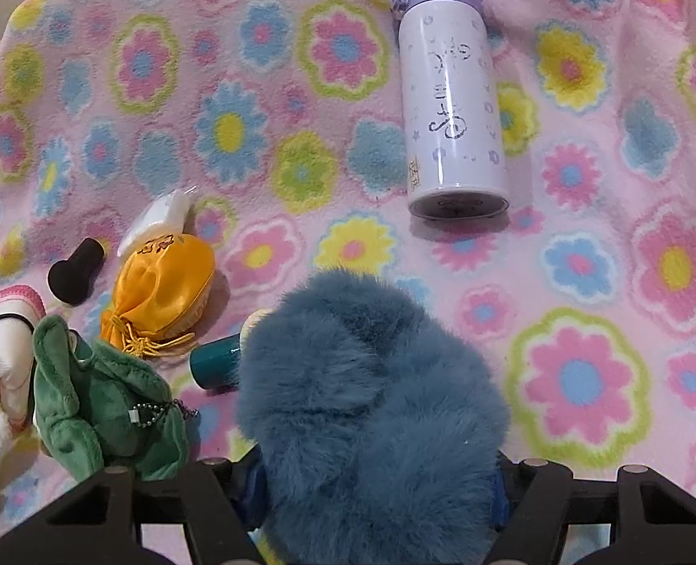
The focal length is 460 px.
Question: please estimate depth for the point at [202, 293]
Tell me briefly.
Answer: Estimated at 10.0 inches.

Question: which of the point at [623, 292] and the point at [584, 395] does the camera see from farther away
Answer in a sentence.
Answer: The point at [623, 292] is more distant.

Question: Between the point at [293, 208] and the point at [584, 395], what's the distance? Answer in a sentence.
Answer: They're about 9.1 inches apart.

